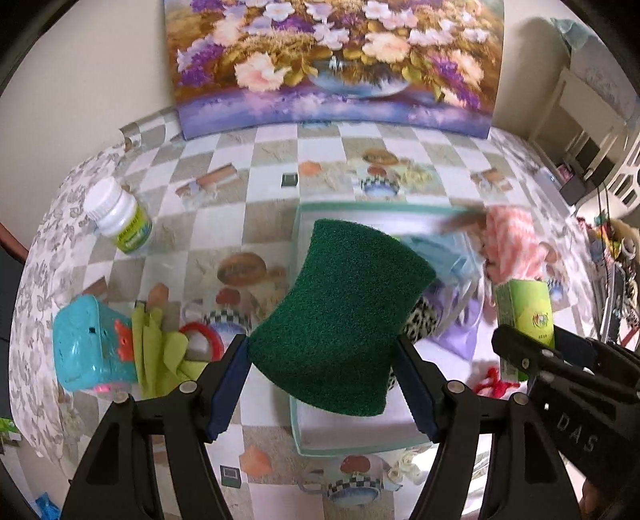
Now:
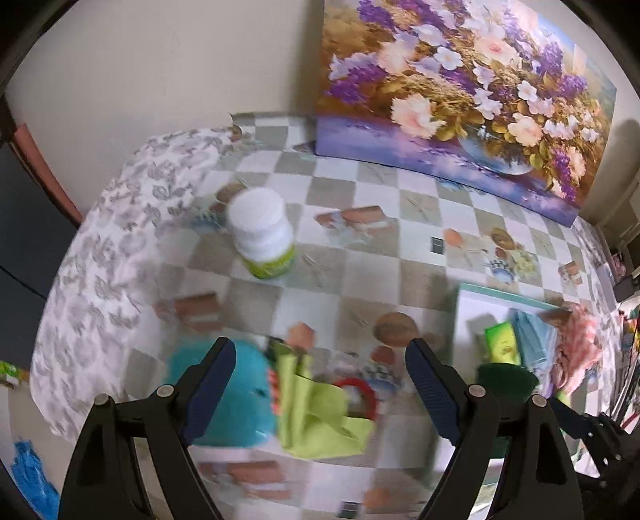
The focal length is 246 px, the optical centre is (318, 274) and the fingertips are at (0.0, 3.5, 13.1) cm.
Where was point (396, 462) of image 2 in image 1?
[267, 418]
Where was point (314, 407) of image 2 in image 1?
[164, 355]
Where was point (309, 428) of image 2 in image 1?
[160, 377]
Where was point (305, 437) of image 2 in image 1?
[158, 386]
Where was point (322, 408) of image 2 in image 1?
[168, 355]
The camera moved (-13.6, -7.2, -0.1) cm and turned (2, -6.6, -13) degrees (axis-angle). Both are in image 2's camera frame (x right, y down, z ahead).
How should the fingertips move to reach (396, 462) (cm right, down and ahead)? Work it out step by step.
In image 1: (267, 418)
Lens distortion: too large to triangulate
Estimated depth ≈ 19.1 cm
Right of the camera ≈ 8.0 cm
Down from the camera ≈ 19.5 cm
Offset = (right, down, depth) - fingertips = (8.0, 19.5, 19.1) - (0.0, 3.5, 13.1) = (8.0, 16.0, 6.0) cm
Would the fingertips close on that exact spot? no
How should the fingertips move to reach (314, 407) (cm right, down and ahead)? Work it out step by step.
In image 1: (164, 355)
Lens distortion: too large to triangulate
Estimated depth ≈ 20.7 cm
Right of the camera ≈ -0.4 cm
Down from the camera ≈ 12.4 cm
Offset = (right, down, depth) - fingertips = (-0.4, 12.4, 20.7) - (0.0, 3.5, 13.1) = (-0.4, 8.9, 7.6) cm
Would the fingertips close on that exact spot? no
